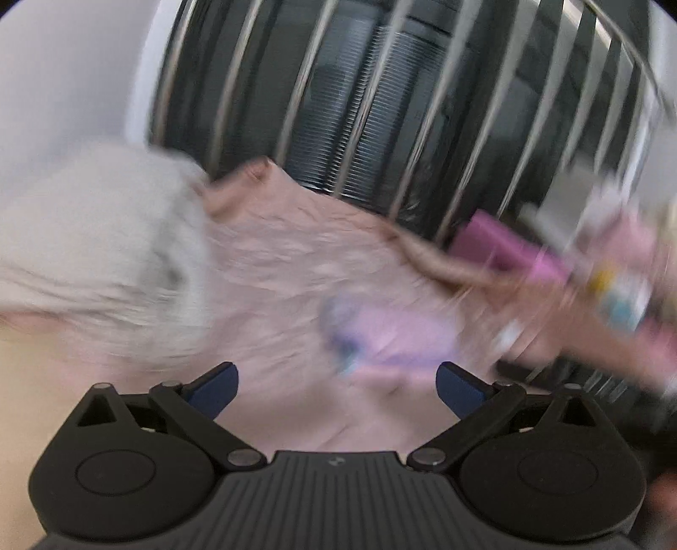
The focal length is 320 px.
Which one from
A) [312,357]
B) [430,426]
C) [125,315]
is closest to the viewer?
[125,315]

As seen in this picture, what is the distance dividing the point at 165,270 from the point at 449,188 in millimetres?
627

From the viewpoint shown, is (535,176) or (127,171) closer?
(127,171)

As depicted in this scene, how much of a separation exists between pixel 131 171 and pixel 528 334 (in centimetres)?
62.2

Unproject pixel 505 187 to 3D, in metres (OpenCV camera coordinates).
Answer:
(0.409, -0.245, 0.667)

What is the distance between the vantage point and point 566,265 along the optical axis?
50.1 centimetres

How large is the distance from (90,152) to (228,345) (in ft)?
1.097

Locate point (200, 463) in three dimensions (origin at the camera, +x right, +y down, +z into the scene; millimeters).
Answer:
(-28, 36, 53)

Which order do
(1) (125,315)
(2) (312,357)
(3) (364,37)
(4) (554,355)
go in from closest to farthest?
(1) (125,315) < (2) (312,357) < (4) (554,355) < (3) (364,37)

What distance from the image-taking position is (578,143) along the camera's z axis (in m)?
0.609

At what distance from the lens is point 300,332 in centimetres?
34.5

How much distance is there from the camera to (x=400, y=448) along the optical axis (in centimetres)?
25.1

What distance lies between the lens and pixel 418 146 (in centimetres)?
59.2

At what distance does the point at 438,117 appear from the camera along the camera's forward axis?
25.55 inches

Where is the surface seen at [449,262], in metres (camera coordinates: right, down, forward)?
(0.205, -0.046, 0.555)

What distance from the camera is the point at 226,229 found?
0.496 m

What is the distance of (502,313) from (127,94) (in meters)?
0.910

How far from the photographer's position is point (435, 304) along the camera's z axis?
49.7cm

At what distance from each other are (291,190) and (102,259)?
1.388ft

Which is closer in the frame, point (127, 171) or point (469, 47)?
point (127, 171)

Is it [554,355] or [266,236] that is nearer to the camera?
[554,355]

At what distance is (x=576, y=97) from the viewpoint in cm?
55.2

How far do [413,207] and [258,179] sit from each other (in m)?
0.397
